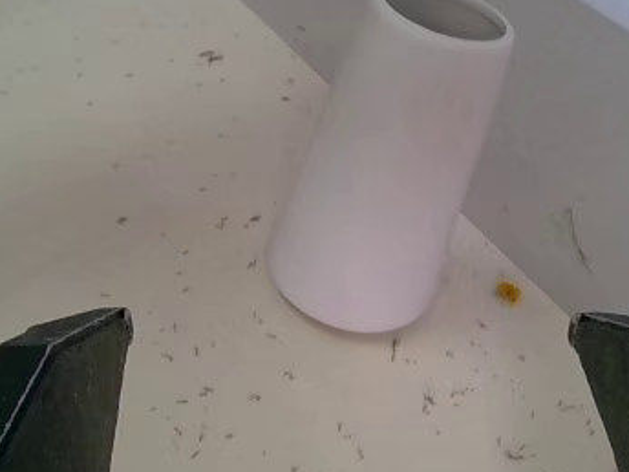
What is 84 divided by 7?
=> 84 divided by 7 is 12.
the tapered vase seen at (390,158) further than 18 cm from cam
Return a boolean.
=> True
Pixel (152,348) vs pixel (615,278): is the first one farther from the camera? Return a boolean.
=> False
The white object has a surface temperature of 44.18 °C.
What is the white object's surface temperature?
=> 44.18 °C
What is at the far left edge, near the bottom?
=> A dark gripper finger.
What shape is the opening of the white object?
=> The opening is round.
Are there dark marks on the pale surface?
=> Yes, dark marks are scattered across it.
